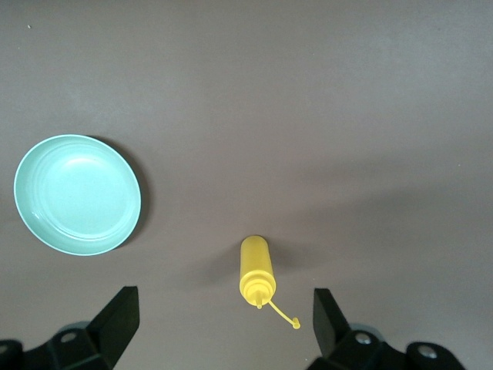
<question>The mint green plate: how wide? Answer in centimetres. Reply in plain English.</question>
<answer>Approximately 19.8 cm.</answer>
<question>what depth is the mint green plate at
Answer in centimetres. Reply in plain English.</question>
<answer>48.9 cm from the camera.</answer>
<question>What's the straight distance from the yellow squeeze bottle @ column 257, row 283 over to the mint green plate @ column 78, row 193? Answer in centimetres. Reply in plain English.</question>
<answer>Just about 33.2 cm.</answer>
